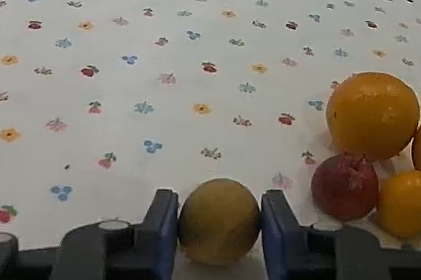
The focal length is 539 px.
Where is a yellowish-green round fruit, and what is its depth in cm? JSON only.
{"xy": [220, 221], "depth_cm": 14.3}
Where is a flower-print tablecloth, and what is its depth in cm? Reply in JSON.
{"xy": [11, 63], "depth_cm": 22.8}
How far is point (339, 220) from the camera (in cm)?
18.9
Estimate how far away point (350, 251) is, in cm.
9.5
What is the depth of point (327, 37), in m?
0.306
